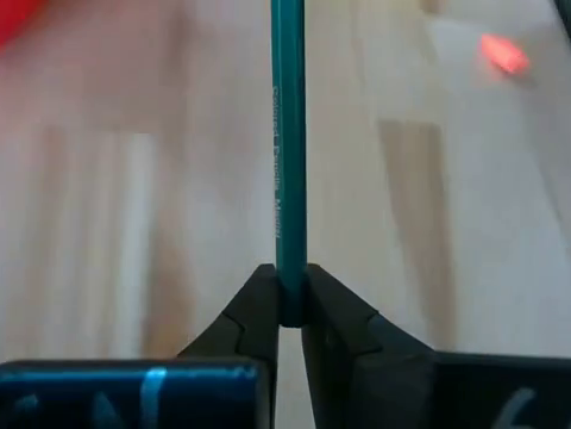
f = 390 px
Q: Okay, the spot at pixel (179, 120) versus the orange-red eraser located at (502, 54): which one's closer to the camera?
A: The spot at pixel (179, 120).
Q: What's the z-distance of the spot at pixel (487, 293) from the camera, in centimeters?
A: About 15.6 cm.
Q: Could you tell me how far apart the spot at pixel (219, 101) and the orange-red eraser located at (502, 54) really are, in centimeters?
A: About 14.8 cm.
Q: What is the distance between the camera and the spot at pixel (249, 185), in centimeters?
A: About 14.4 cm.
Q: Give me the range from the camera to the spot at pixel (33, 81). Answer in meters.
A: About 0.135 m.
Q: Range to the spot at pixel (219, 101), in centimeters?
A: About 15.4 cm.
